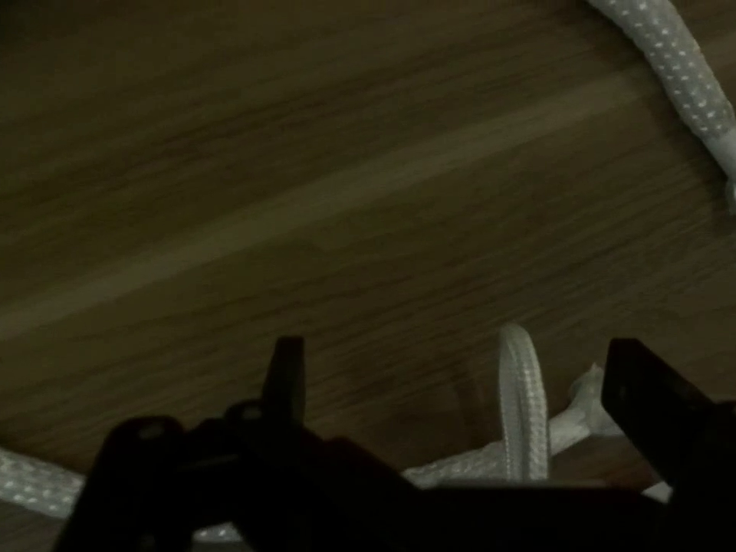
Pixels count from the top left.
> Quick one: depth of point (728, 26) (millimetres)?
I'd say 198 millimetres.
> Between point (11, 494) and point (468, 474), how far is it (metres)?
About 0.149 metres apart.
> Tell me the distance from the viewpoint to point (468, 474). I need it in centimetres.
Its depth is about 20.5 centimetres.
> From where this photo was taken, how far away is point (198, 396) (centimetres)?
The camera is 18.3 centimetres from point (198, 396).
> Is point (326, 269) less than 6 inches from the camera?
No
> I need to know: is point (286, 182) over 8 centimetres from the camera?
Yes
